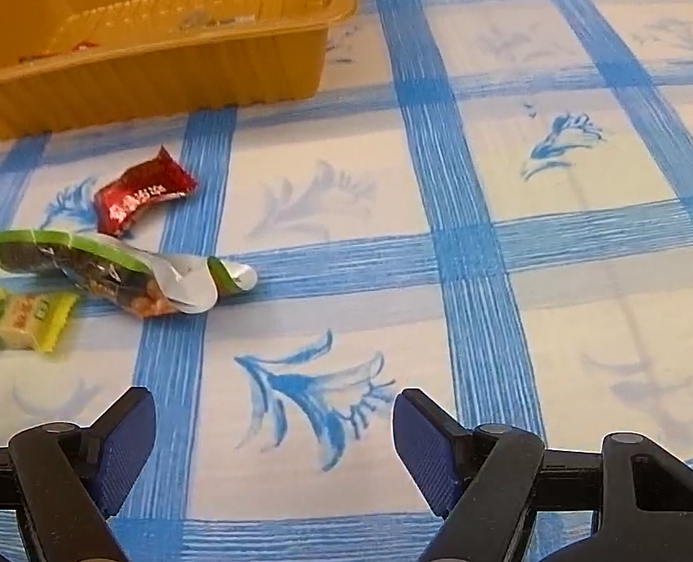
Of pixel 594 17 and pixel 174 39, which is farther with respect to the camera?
pixel 594 17

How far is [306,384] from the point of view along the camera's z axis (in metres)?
0.208

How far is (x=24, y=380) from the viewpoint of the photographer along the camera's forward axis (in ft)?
0.721

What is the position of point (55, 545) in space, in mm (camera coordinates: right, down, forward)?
(-33, 31, 59)

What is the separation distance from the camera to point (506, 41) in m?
0.324

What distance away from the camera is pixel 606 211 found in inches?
9.37

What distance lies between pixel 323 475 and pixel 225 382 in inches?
2.03

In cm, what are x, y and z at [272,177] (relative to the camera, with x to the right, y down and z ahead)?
(-3.4, -4.8, 27.6)

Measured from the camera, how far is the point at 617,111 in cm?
27.6

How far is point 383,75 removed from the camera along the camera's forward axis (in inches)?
12.47

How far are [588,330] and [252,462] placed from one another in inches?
4.96

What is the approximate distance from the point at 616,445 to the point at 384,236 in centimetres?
16.6

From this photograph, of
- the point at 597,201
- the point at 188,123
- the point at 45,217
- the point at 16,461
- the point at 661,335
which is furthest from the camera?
the point at 188,123

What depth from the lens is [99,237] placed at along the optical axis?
0.225 metres

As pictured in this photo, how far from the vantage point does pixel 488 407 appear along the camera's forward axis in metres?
0.193

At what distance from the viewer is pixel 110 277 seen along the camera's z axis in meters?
0.219

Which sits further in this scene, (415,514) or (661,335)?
(661,335)

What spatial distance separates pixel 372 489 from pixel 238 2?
34.4 cm

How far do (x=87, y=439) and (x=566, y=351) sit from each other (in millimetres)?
163

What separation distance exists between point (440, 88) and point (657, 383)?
189mm

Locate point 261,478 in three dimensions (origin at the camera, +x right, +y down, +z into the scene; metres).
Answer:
(-0.027, 0.064, 0.187)

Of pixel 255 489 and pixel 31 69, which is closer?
pixel 255 489

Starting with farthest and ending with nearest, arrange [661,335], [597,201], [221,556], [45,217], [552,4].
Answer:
[552,4]
[45,217]
[597,201]
[661,335]
[221,556]
